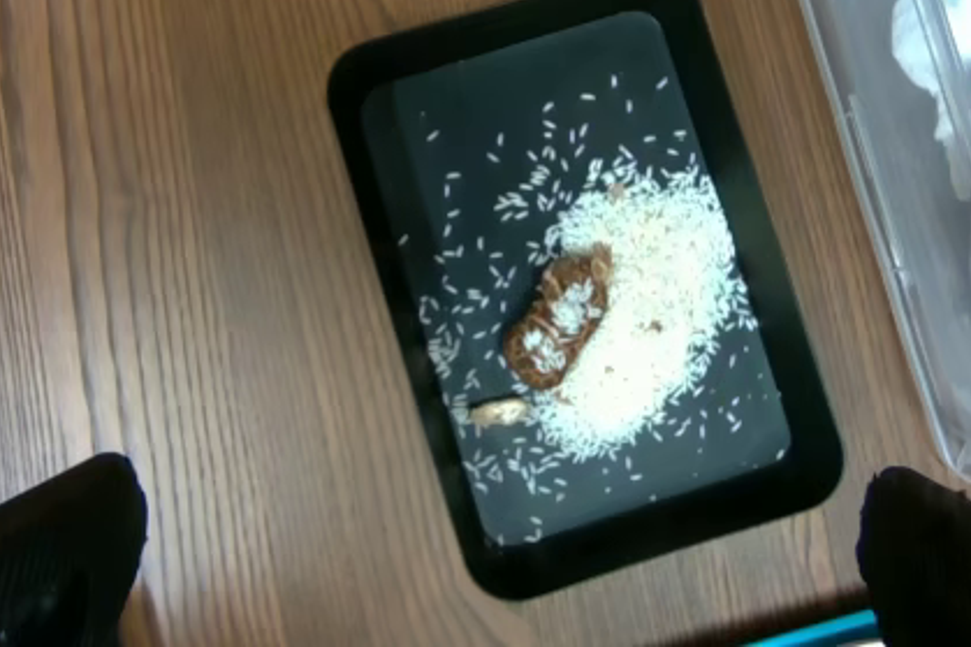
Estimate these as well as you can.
Input: Are my fingertips within 20 cm of the black tray near (443, 86)? Return a boolean.
Output: False
